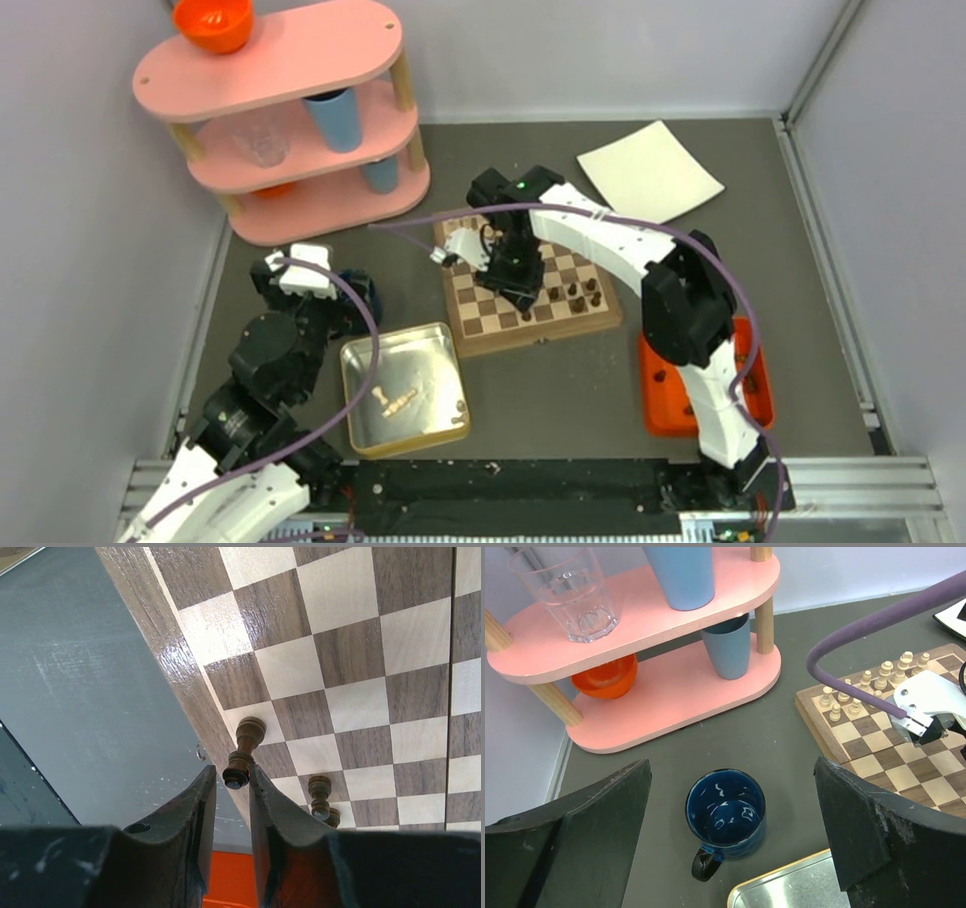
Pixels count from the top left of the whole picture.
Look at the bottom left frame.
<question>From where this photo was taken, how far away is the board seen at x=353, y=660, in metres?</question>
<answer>approx. 0.144 m</answer>
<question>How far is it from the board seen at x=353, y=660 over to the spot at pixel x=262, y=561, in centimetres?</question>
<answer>approx. 6.3 cm</answer>
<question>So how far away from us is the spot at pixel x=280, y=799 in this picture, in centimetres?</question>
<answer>approx. 9.8 cm</answer>
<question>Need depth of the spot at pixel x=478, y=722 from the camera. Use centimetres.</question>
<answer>approx. 15.2 cm</answer>
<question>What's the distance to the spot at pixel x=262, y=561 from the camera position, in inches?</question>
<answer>approx. 4.9 in</answer>
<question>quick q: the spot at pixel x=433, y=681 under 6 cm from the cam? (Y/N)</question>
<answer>N</answer>
